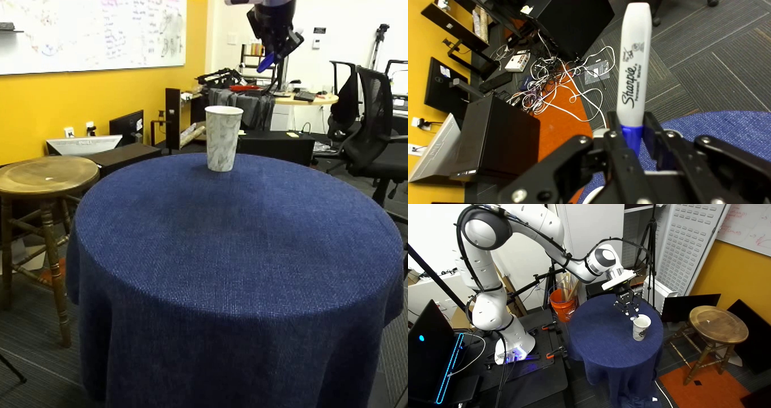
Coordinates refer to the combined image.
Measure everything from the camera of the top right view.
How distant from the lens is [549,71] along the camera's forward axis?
1589 mm

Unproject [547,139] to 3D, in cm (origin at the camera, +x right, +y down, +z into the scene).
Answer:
(-28.9, 24.9, 137.8)

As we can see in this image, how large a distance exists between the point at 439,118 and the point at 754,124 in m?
1.75

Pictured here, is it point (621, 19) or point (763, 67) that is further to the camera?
point (621, 19)

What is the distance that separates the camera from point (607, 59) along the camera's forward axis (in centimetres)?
145.1

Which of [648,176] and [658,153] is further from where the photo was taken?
[658,153]

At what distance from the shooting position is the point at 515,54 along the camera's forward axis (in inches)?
73.32

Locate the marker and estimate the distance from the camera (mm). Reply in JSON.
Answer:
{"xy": [635, 65], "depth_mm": 146}

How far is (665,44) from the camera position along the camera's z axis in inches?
51.03

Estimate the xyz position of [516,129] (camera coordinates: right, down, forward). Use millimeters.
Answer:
(-440, 161, 1240)

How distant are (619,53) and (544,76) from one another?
58.8 centimetres

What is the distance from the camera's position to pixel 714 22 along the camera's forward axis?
1.21 meters

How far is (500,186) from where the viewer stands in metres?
1.37

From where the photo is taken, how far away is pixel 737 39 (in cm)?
111.2

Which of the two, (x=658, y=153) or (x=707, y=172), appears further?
(x=658, y=153)

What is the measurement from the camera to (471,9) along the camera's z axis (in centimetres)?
246.4

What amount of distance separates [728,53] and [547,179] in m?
1.29

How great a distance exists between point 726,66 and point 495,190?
5.178 feet
